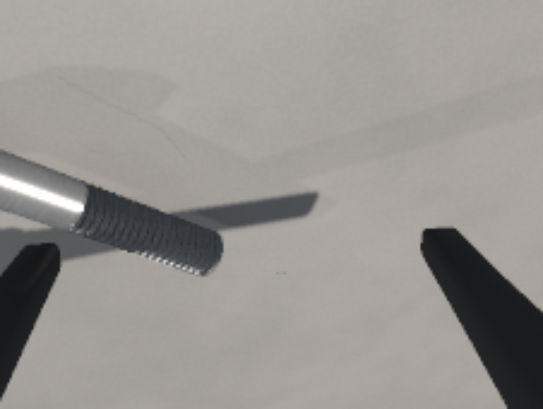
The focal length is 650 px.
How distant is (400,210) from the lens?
15.5 cm

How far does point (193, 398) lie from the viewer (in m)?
0.193

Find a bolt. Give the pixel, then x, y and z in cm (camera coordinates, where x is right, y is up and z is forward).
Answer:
(39, 193), at (-4.0, 0.2, 10.9)

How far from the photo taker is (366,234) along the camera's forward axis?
15.9cm

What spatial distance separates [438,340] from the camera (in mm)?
204

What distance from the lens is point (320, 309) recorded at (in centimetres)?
17.7

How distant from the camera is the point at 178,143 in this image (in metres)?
0.124
